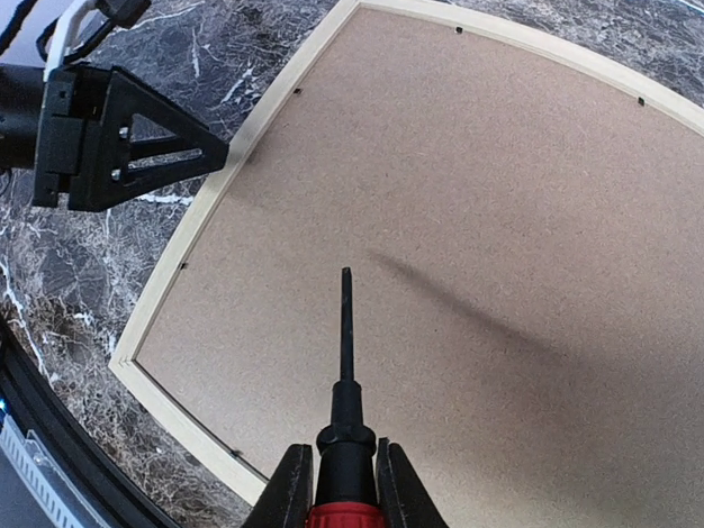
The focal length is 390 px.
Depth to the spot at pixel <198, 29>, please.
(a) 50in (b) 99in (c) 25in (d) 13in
(d)
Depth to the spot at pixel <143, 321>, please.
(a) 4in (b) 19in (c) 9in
(c)
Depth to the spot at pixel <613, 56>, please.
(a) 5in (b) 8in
(b)
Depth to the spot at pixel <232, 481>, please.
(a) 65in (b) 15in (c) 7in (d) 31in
(c)
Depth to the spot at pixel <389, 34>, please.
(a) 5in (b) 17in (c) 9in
(c)
